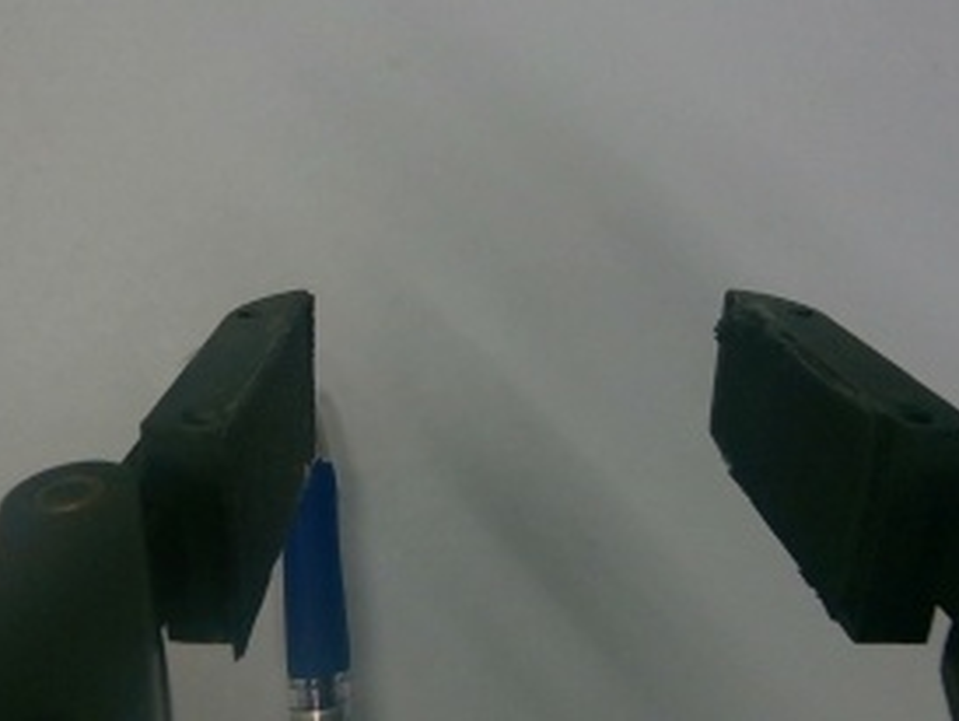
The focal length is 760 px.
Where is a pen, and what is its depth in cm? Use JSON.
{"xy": [309, 554], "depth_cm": 14.9}
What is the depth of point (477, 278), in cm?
16.8
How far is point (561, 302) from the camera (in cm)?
16.6
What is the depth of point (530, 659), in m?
0.148
